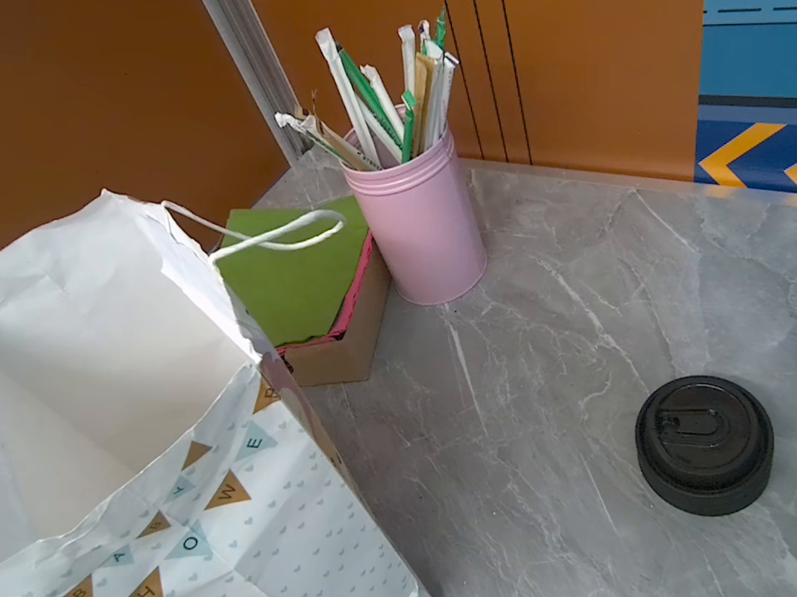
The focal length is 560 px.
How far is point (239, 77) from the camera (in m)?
0.827
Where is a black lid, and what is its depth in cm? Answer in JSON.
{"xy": [705, 435], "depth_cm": 37.9}
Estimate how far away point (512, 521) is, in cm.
42.3
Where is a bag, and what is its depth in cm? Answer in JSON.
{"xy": [127, 493], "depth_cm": 18.6}
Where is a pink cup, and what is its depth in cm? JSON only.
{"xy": [416, 201], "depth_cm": 49.8}
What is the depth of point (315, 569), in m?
0.272
